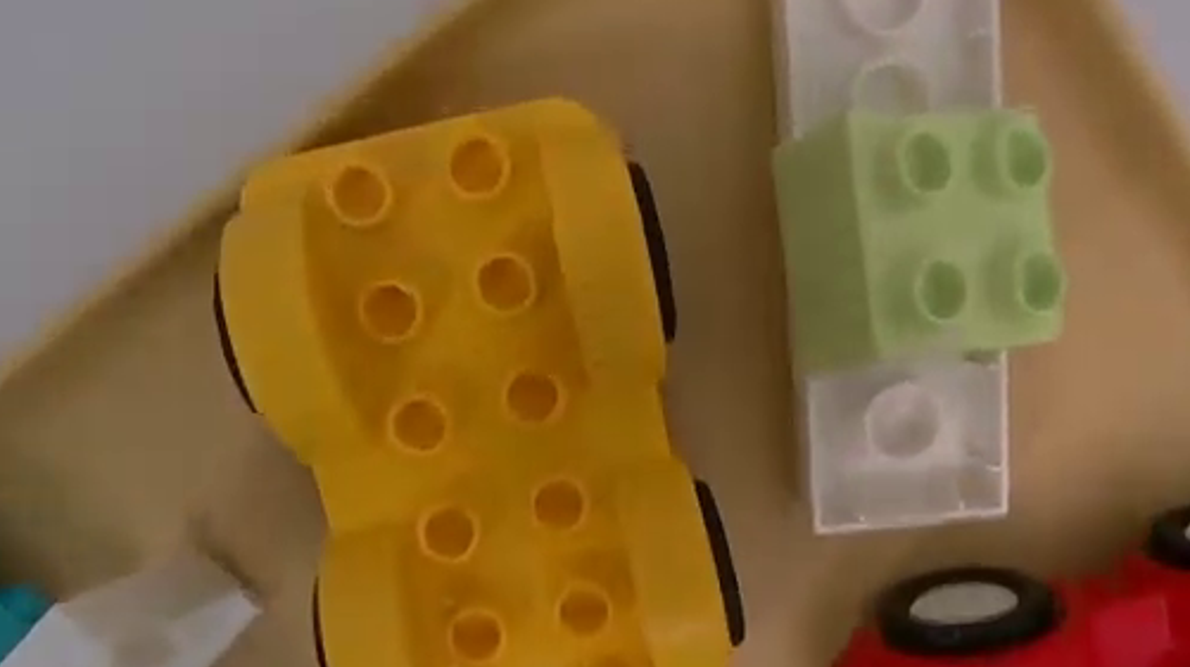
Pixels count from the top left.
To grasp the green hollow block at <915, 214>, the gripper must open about 3.8 cm.
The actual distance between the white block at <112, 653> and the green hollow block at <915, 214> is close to 12.5 cm.
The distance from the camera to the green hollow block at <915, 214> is 12.7 cm.
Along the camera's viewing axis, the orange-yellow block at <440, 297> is 12.9 cm out.
